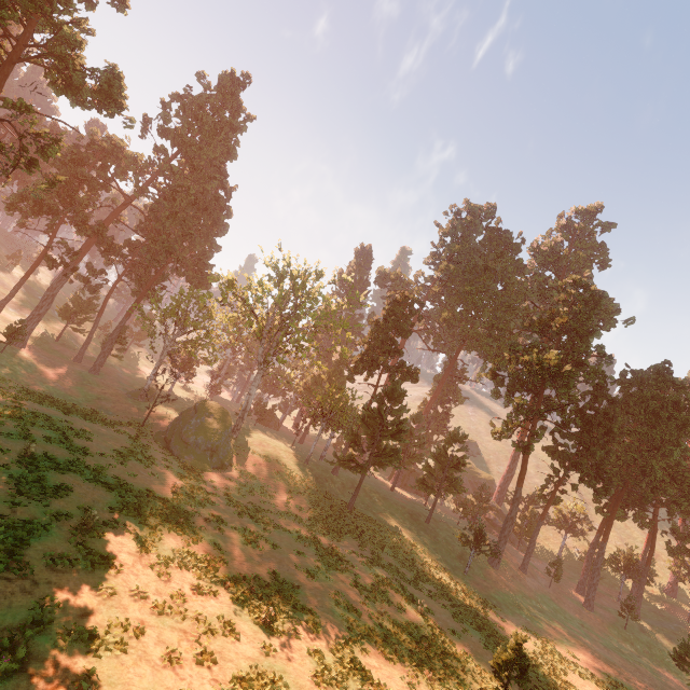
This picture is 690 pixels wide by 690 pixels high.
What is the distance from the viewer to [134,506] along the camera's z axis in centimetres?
1867

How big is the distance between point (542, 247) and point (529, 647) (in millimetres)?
57486

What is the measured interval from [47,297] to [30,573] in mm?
36515

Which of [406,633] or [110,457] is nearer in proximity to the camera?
[406,633]

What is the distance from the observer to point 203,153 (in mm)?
42344

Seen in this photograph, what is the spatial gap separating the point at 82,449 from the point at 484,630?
29.8 m

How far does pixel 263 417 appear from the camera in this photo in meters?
54.0

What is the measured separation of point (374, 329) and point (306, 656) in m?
33.1

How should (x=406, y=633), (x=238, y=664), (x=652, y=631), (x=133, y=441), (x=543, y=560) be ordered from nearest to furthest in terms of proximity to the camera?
(x=238, y=664), (x=406, y=633), (x=133, y=441), (x=652, y=631), (x=543, y=560)

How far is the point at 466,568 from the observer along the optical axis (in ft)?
109

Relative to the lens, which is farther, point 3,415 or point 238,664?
point 3,415

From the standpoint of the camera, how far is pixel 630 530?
66.4 m

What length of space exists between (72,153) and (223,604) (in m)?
46.9

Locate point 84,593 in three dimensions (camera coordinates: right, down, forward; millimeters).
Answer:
(-9056, 8644, 12000)

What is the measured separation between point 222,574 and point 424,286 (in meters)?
61.7

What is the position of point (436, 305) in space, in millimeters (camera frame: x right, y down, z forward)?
(16471, -7115, 62375)

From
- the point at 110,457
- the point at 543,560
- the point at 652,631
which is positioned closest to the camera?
the point at 110,457

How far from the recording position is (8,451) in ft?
58.4

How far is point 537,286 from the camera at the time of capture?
58.9m

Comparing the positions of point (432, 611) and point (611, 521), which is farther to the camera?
point (611, 521)

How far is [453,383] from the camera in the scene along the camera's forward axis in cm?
6334

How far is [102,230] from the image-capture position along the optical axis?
3938cm

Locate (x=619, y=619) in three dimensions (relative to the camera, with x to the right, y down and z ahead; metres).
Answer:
(31.71, 31.71, 39.88)
